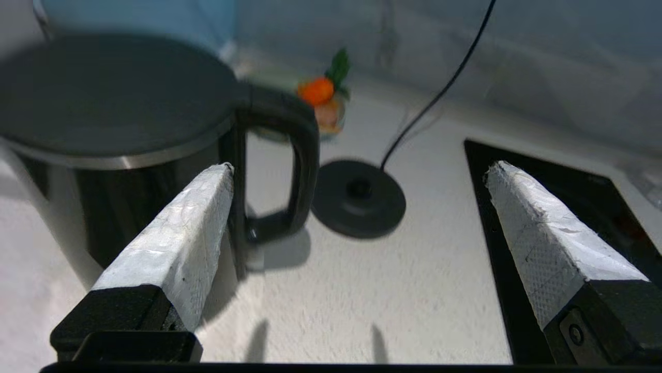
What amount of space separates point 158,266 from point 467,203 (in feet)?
1.697

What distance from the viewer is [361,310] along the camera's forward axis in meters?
0.369

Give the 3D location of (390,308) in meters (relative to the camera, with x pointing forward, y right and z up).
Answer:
(0.379, 0.066, -0.133)

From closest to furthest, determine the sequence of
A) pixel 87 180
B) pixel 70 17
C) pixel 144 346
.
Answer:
pixel 144 346
pixel 87 180
pixel 70 17

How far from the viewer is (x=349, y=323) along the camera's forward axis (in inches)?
14.00

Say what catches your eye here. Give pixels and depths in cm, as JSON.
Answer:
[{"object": "kettle", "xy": [114, 93], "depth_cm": 17.4}]

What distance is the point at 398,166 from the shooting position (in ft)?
1.815

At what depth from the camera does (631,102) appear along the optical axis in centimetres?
63.5

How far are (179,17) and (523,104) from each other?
2.055 ft

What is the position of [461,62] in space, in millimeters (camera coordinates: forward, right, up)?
(563, 218, 215)

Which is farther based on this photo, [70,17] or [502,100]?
[502,100]

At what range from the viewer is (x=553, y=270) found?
0.084m

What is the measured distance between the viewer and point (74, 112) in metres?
0.158

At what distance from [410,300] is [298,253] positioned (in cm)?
14.2

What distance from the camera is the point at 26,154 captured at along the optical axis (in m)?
0.149

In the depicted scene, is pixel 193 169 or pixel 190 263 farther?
pixel 193 169

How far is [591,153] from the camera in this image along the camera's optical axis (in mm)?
700

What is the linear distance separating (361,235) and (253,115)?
0.264 m
